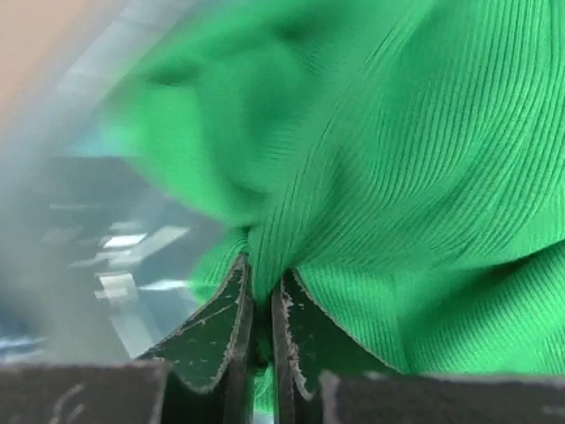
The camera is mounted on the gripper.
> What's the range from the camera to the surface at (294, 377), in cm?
~6.8 cm
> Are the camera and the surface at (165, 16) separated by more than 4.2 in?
Yep
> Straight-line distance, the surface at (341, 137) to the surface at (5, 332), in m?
~0.239 m
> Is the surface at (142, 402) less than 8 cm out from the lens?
Yep
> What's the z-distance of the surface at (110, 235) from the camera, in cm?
~27.0 cm
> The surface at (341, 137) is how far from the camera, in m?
~0.139 m
